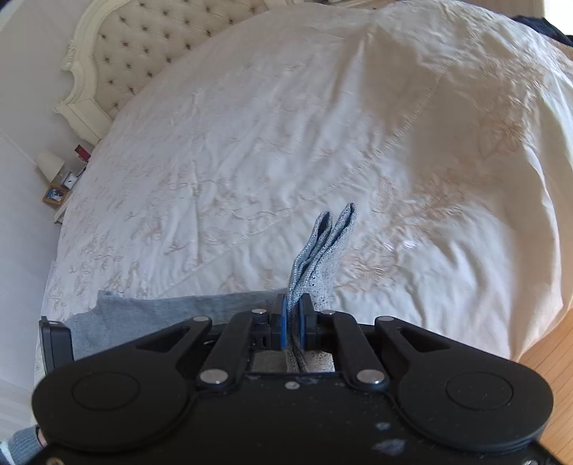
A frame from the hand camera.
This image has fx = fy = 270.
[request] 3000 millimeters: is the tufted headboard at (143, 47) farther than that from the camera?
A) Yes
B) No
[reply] B
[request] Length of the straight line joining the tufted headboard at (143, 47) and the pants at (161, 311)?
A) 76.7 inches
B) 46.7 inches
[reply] A
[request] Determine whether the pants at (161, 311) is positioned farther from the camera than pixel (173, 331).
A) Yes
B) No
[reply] A
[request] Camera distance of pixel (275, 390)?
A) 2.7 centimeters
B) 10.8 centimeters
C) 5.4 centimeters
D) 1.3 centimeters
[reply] C
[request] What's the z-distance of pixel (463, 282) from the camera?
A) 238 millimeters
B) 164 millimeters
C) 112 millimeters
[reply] A
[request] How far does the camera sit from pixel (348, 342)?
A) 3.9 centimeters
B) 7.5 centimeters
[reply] B
